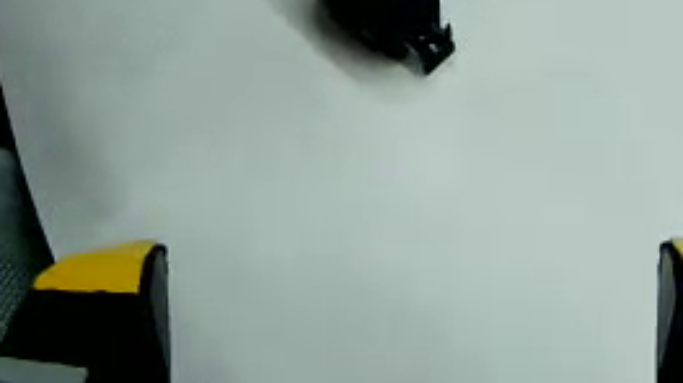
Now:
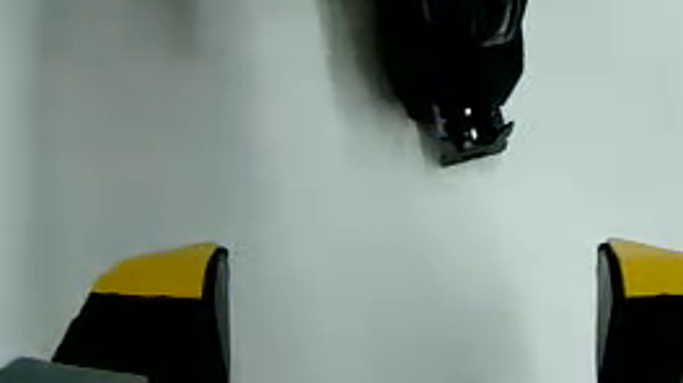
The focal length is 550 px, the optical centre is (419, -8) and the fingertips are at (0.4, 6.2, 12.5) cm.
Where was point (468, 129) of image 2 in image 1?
[428, 45]
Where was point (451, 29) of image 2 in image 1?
out of view
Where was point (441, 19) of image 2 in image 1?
out of view
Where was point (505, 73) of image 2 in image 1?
[430, 4]
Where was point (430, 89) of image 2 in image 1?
[395, 32]
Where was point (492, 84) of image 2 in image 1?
[426, 14]
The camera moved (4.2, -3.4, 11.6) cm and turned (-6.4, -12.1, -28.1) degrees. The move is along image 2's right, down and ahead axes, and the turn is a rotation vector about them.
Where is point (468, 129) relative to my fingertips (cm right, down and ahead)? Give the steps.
Match in image 1: (428, 45)
Lens distortion: small
With the camera's turn undone = (428, 45) rotated by (6.4, 12.1, 28.1) degrees = (530, 12)
Shift in y = 12 - 129 = -117 px
Pixels from centre = 12 - (-8) = 20 px
Depth = (focal length * move down - pixels from centre * move ahead) / shift = (550 * (-3.4) - 20 * 11.6) / (-117) = (-1870 - 232) / (-117) = -2102 / (-117) = 18.0 cm
Right of the camera ~ 1.7 cm
Down from the camera ~ 4.6 cm
From the fingertips = (right, down, depth) - fingertips = (1.7, 4.6, 18.0) - (0.4, 6.2, 12.5) = (1.3, -1.6, 5.5) cm
Between the fingers? no
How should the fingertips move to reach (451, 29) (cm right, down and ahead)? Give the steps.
Match in image 1: out of view, so can't triangulate
Depth ~ 16.0 cm
Right of the camera = (x - centre x) * depth / focal length = (451 - 419) * 16.0 / 550 = 0.9 cm
Down from the camera = (y - centre y) * depth / focal length = (29 - (-8)) * 16.0 / 550 = 1.1 cm
From the fingertips = (right, down, depth) - fingertips = (0.9, 1.1, 16.0) - (0.4, 6.2, 12.5) = (0.5, -5.1, 3.5) cm
Between the fingers? no
